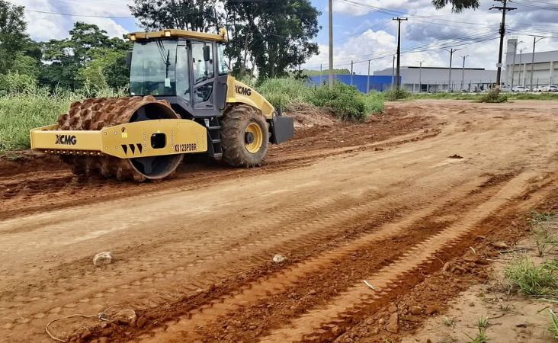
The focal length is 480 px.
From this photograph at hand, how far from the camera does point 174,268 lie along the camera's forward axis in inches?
169

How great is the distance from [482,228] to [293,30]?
34265 millimetres

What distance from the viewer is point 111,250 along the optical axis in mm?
4691

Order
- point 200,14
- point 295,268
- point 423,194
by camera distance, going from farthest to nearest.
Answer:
point 200,14 → point 423,194 → point 295,268

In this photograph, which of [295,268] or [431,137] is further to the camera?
[431,137]

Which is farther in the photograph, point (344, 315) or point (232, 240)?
point (232, 240)

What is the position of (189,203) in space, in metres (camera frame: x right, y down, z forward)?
(-1.23, 0.44, 6.62)

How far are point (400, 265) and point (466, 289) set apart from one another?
74 cm

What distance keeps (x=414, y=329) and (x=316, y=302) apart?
795mm

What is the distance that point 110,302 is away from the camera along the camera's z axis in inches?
143

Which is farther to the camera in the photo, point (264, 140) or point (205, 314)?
point (264, 140)

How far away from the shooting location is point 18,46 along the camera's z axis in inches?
1200

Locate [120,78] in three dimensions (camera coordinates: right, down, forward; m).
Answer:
(-7.91, -4.61, 24.06)

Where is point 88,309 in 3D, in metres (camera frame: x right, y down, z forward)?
(-1.38, 1.00, 3.50)

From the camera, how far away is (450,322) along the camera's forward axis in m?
3.23

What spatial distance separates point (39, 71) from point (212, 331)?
37556 millimetres

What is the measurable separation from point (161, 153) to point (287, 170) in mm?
2599

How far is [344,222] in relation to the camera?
583cm

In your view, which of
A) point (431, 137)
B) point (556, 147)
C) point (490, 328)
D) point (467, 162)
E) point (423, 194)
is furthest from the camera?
point (431, 137)

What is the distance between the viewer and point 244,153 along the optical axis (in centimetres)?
1016

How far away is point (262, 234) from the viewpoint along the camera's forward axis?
5.32 metres

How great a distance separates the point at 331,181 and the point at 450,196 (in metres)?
1.91

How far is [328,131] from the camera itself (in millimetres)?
18125
